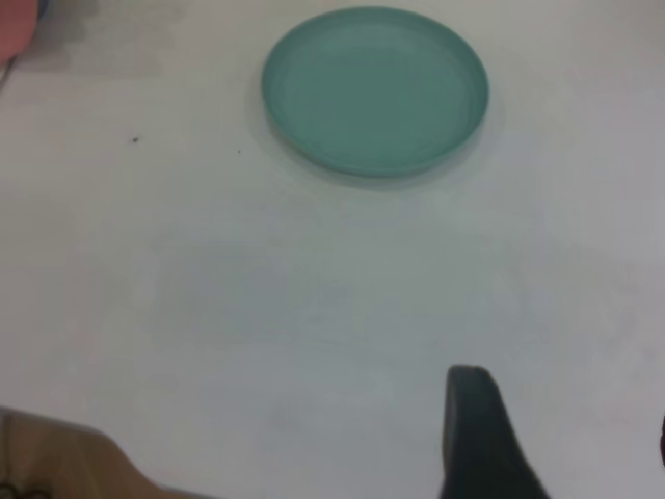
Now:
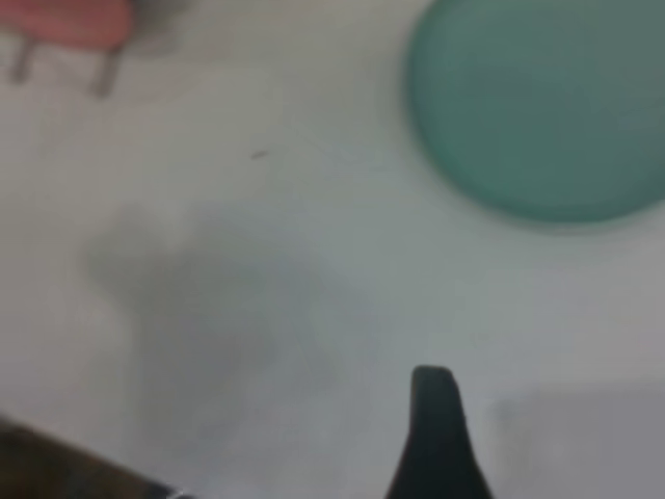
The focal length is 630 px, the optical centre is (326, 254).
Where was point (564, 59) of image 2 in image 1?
[371, 86]
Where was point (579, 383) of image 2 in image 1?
[397, 286]
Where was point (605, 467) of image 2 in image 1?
[420, 341]
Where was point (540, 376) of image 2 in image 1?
[368, 284]
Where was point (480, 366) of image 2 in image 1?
[323, 281]
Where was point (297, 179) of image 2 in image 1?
[168, 158]
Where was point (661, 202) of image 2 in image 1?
[442, 170]
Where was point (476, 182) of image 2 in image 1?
[314, 158]
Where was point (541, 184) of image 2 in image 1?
[361, 159]
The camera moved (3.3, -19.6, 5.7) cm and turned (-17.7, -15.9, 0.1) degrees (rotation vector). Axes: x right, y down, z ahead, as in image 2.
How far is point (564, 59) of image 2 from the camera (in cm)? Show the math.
Match in image 1: (371, 86)
Lens distortion: small
Without the rotation = (371, 86) rotated by (17.7, 15.9, -0.1) degrees = (578, -172)
Shift in y = -172 - 59 = -231 px
Pixels from centre = -172 - 254 = -426 px
Depth = (focal length * move down - pixels from centre * move ahead) / shift = (630 * (-19.6) - (-426) * 5.7) / (-231) = (-12348 - (-2428.2)) / (-231) = -9919.8 / (-231) = 42.9 cm
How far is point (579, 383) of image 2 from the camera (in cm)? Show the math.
Match in image 1: (397, 286)
Lens distortion: small
Without the rotation = (397, 286) rotated by (17.7, 15.9, -0.1) degrees = (592, 81)
Shift in y = 81 - 383 = -302 px
Pixels from centre = 81 - 254 = -173 px
Depth = (focal length * move down - pixels from centre * move ahead) / shift = (630 * (-19.6) - (-173) * 5.7) / (-302) = (-12348 - (-986.1)) / (-302) = -11361.9 / (-302) = 37.6 cm
